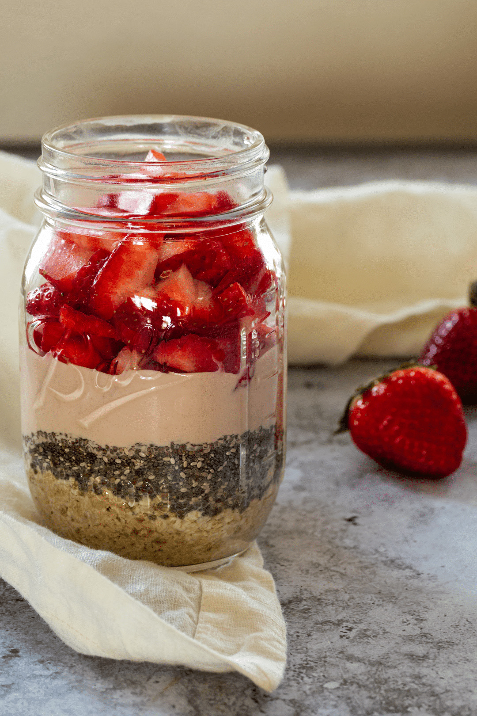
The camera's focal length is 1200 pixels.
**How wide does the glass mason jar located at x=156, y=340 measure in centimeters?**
7.7 cm

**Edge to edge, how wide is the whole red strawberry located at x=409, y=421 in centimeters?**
3.9 cm

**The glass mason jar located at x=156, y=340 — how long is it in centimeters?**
13.1 cm

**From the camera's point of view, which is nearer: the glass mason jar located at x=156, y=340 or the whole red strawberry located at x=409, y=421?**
The glass mason jar

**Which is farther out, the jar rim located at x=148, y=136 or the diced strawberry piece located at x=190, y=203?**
The jar rim

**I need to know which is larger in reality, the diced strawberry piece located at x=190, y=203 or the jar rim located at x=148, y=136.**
The jar rim

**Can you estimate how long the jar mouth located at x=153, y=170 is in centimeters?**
6.5 cm

